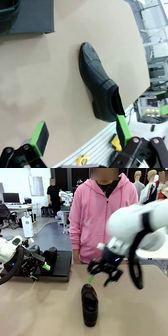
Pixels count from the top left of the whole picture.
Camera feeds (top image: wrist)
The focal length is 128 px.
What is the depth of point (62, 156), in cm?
34.5
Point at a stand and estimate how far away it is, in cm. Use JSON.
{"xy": [34, 21], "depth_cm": 24.0}
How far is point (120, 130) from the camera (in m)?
0.12
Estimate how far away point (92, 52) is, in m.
0.40
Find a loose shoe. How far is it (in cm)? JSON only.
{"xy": [100, 84], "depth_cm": 37.0}
